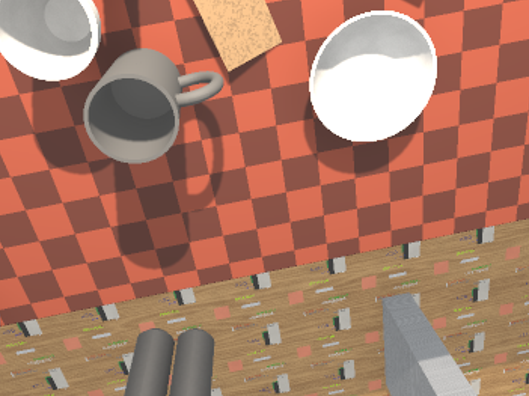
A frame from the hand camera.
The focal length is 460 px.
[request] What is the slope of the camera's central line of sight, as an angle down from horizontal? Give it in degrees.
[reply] ~62 deg.
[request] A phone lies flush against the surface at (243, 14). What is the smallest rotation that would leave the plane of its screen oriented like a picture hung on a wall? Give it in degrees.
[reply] ~79 deg.
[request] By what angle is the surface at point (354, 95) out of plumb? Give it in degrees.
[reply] ~89 deg.
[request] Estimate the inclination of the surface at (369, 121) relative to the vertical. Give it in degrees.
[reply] ~42 deg.
